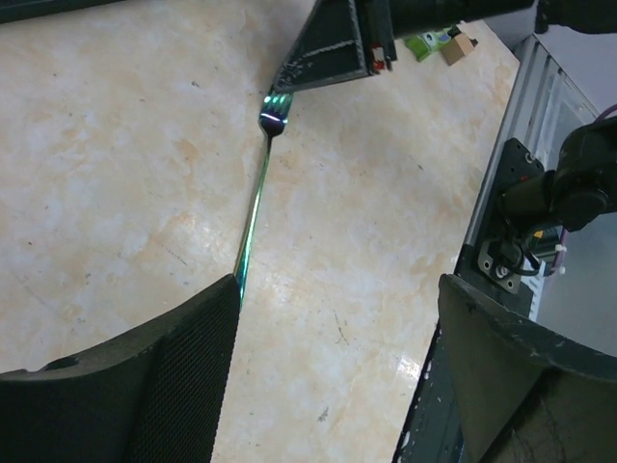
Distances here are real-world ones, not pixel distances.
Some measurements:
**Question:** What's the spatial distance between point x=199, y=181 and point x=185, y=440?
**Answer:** 0.246 m

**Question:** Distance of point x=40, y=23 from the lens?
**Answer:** 0.294 m

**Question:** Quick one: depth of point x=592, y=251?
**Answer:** 0.551 m

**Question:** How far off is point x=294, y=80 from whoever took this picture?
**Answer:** 0.337 m

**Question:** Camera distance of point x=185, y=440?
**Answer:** 0.098 m

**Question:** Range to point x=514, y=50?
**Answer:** 0.618 m

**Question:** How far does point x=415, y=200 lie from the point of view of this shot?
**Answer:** 0.423 m

